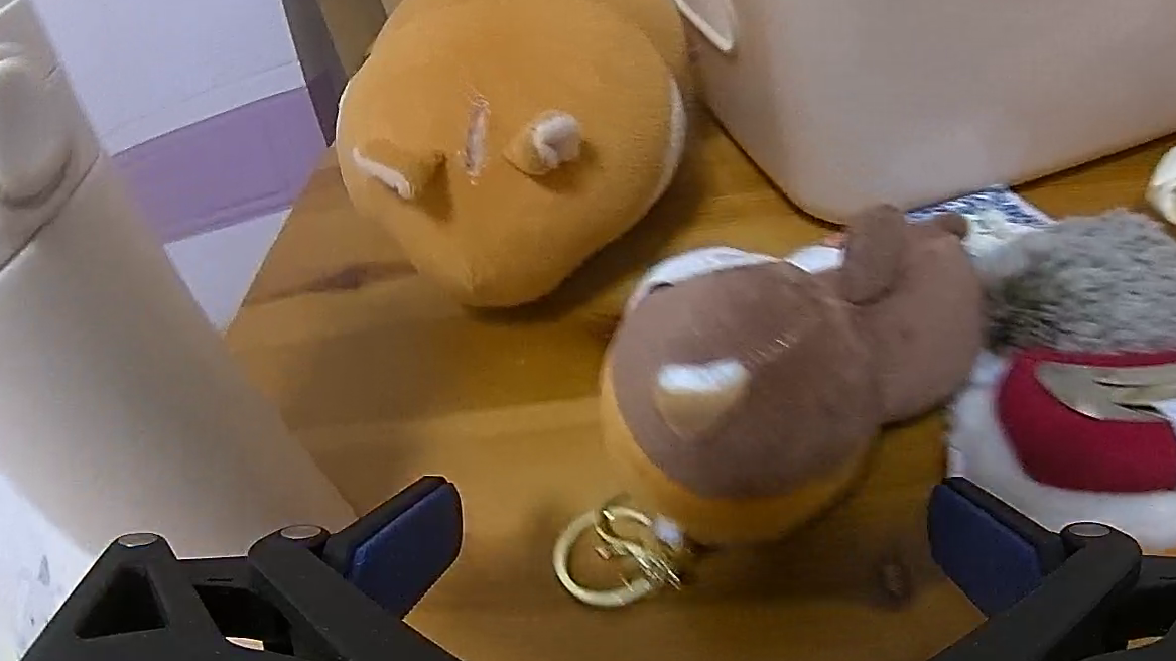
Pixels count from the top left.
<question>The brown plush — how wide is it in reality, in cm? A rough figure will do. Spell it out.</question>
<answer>Five centimetres</answer>
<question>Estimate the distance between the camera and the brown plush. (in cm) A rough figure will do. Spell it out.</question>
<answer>Fourteen centimetres</answer>
